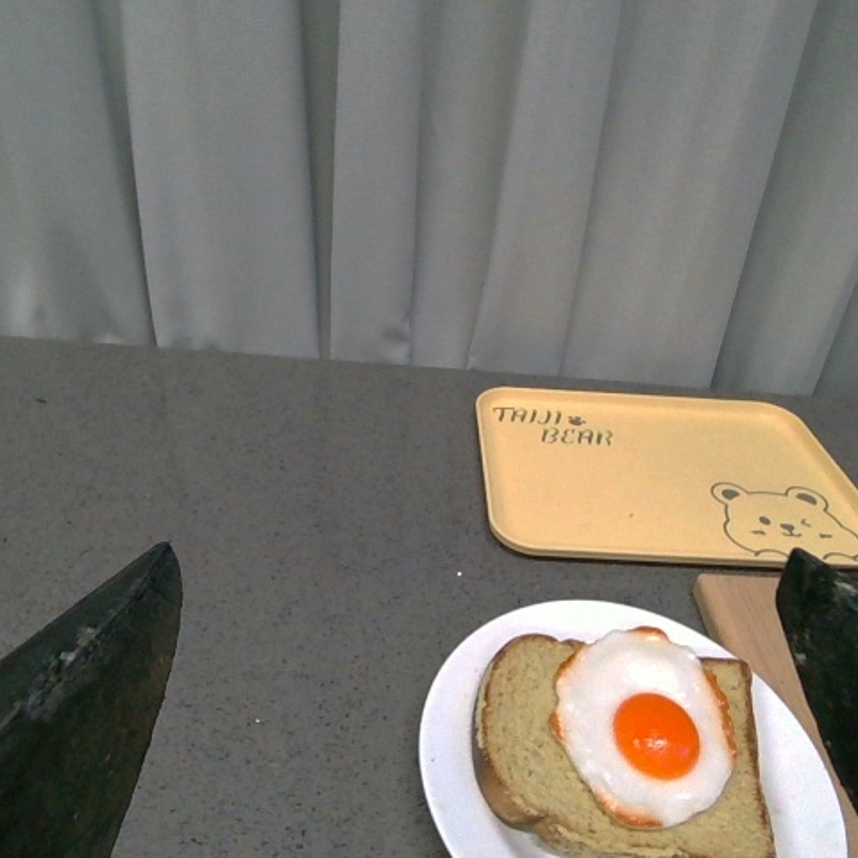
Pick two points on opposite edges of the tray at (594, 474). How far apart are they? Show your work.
Real span ≈ 31.3 cm
Opposite edges: (483, 468), (856, 489)
Apparent span = √((856 − 483)² + (489 − 468)²) = 374 px
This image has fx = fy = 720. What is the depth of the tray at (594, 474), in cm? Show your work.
Distance from the camera = focal length × real span ÷ apparent span = 720 × 31.3 ÷ 374 = 60.3 cm
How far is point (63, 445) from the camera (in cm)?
59.5
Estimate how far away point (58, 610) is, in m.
0.445
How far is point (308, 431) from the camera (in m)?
0.633
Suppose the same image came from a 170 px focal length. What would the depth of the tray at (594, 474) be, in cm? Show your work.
Distance from the camera = focal length × real span ÷ apparent span = 170 × 31.3 ÷ 374 = 14.2 cm
